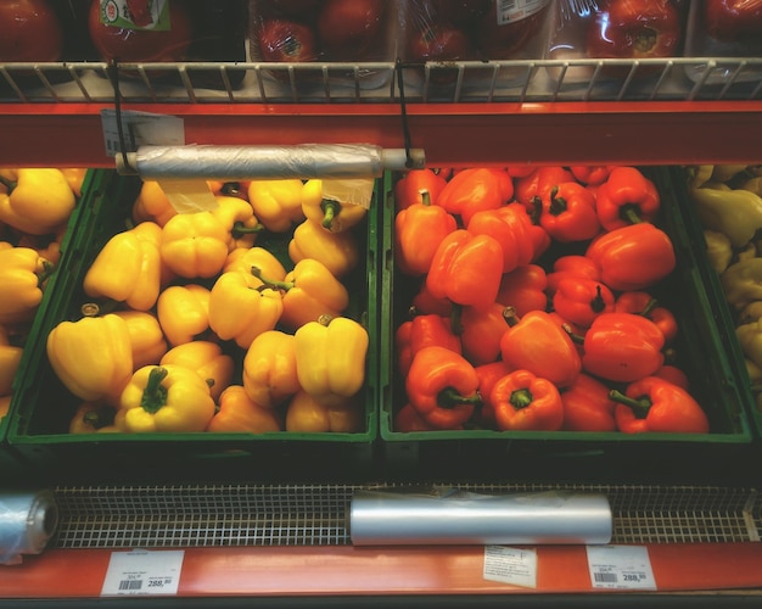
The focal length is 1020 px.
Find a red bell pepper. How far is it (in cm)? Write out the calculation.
Position in the image: (657, 408)
Edge pixels: (611, 398), (706, 417)
Apparent span = sqrt((706 - 611)^2 + (417 - 398)^2) = 97 px
Real span ≈ 10.7 cm
Distance = focal length * real span / apparent span = 1020 * 10.7 / 97 = 112.5 cm
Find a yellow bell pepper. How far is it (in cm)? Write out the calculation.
Position in the image: (164, 401)
Edge pixels: (118, 407), (211, 396)
Apparent span = sqrt((211 - 118)^2 + (407 - 396)^2) = 94 px
Real span ≈ 10.2 cm
Distance = focal length * real span / apparent span = 1020 * 10.2 / 94 = 110.7 cm
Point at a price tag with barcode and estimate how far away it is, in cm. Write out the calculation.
Position in the image: (143, 573)
Edge pixels: (104, 580), (181, 566)
Apparent span = sqrt((181 - 104)^2 + (580 - 566)^2) = 78 px
Real span ≈ 8.3 cm
Distance = focal length * real span / apparent span = 1020 * 8.3 / 78 = 108.5 cm
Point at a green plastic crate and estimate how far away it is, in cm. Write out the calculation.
Position in the image: (190, 447)
Edge pixels: (26, 363), (376, 396)
Apparent span = sqrt((376 - 26)^2 + (396 - 363)^2) = 352 px
Real span ≈ 38.6 cm
Distance = focal length * real span / apparent span = 1020 * 38.6 / 352 = 111.9 cm
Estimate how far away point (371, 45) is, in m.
0.937
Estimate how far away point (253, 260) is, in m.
1.278
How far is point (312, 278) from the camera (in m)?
1.236
